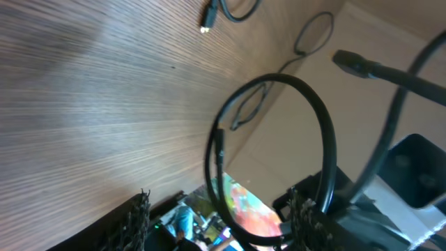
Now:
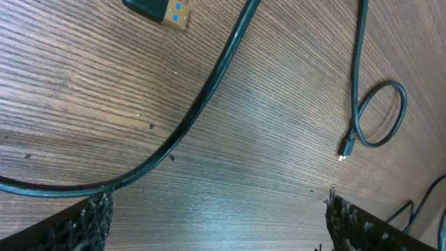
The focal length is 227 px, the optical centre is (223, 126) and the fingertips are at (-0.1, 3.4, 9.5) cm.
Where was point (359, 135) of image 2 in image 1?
[223, 6]
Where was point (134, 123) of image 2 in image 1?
out of view
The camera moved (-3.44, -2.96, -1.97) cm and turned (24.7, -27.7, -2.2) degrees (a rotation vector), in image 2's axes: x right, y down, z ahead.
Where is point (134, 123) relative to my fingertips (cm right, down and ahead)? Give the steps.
Same point in image 1: out of view, so can't triangulate
Depth ≈ 13.3 cm
Right of the camera = (x - centre x) · depth / focal length = (134 - 223) · 13.3 / 227 = -5.2 cm
Down from the camera = (y - centre y) · depth / focal length = (123 - 126) · 13.3 / 227 = -0.2 cm
From the fingertips = (right, down, depth) - fingertips = (-5.2, -0.2, 13.3) - (-0.1, 3.4, 9.5) = (-5.1, -3.6, 3.8) cm
Between the fingers? no
